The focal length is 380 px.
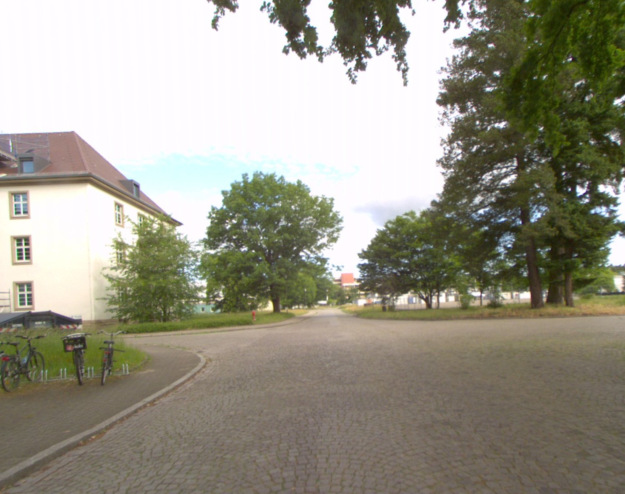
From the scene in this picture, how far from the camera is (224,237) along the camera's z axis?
47.6 metres

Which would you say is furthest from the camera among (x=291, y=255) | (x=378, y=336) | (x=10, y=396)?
(x=291, y=255)

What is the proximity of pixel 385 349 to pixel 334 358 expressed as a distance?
2.25m

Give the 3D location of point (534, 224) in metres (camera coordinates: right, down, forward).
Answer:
(12.26, -1.23, 20.76)

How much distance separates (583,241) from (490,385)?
22.3 metres

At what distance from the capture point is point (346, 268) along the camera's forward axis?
168 ft

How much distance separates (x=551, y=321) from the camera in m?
20.6

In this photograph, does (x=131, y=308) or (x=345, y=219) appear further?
(x=345, y=219)

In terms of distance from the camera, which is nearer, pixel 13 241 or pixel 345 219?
pixel 13 241

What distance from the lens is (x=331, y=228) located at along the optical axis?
47.7 m

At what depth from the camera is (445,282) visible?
39.9m

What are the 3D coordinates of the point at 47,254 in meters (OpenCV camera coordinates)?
(-20.07, 0.79, 30.72)

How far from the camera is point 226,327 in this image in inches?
1152

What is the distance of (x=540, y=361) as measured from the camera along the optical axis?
887 centimetres

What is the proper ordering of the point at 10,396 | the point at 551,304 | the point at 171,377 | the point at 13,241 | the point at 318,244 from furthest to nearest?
the point at 318,244 > the point at 13,241 > the point at 551,304 > the point at 171,377 > the point at 10,396

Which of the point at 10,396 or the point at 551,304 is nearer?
the point at 10,396

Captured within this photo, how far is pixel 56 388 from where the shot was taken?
8.59 m

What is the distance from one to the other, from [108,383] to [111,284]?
26.3 m

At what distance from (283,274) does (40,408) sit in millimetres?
39657

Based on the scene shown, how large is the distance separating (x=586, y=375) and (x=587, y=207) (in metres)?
19.2

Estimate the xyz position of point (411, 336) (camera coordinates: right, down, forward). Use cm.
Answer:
(421, 381, 1562)

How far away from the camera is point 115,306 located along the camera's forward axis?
90.7 feet

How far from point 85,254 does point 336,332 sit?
2190cm
